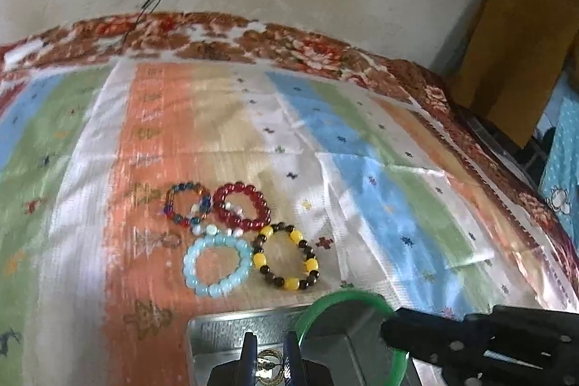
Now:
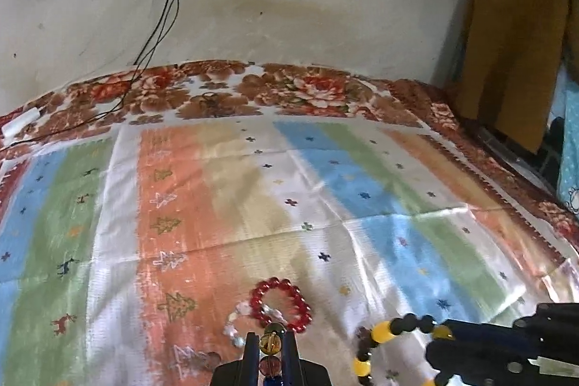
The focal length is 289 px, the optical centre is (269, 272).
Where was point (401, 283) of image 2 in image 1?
[365, 213]
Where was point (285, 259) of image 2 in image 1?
[253, 171]
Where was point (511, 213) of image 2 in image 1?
[488, 193]
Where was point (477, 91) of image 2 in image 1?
[474, 82]
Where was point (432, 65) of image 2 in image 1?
[434, 52]
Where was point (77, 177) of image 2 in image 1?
[71, 95]
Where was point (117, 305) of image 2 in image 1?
[87, 191]
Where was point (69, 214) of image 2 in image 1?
[58, 122]
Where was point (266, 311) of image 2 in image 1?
[227, 206]
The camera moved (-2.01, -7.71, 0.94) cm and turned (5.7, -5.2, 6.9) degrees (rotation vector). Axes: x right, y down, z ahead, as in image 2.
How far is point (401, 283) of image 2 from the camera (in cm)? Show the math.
In image 1: (365, 213)
Lens distortion: too large to triangulate
Estimated depth ≈ 35.5 cm
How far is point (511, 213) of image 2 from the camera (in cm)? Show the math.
In image 1: (488, 193)
Lens distortion: too large to triangulate
Estimated depth ≈ 56.1 cm
